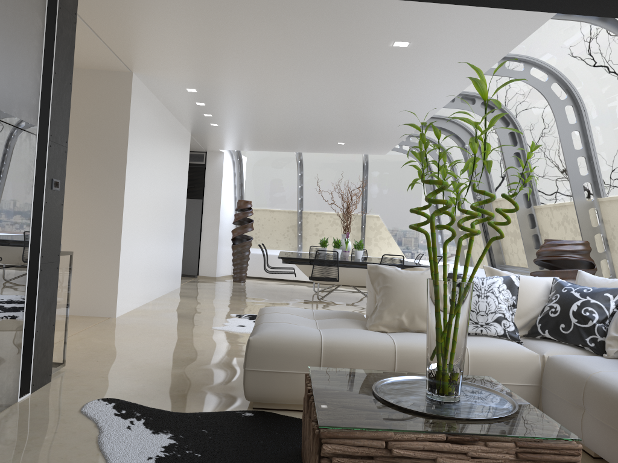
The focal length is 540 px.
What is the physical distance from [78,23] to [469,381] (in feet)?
14.8

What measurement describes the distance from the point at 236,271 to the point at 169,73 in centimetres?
612

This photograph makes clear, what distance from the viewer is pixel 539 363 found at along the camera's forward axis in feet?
10.9

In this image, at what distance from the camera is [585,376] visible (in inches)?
114

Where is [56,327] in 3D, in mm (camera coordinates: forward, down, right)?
(3770, 678, -1779)

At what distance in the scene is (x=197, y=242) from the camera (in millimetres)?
12240

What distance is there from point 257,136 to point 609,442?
8207 millimetres

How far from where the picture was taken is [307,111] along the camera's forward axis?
304 inches

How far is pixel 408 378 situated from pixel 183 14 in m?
3.53

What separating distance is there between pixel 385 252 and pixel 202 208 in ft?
14.5

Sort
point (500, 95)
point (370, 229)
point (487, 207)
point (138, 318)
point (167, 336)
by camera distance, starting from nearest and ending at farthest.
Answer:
point (167, 336), point (138, 318), point (500, 95), point (487, 207), point (370, 229)

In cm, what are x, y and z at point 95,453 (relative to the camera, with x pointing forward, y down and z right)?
(254, 105, -101)

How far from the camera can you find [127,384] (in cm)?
367

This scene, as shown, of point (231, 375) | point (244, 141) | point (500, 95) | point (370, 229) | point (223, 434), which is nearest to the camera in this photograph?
point (223, 434)

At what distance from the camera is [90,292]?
247 inches

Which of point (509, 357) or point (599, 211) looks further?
point (599, 211)

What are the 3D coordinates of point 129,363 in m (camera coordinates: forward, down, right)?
(4.24, 1.05, -1.42)

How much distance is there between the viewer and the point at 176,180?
30.0 ft

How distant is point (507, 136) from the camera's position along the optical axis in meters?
7.53

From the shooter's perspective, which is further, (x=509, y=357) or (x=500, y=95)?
(x=500, y=95)

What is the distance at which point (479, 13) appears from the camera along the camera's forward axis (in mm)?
4132

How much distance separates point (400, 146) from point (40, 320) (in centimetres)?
910

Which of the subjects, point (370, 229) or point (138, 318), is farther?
point (370, 229)
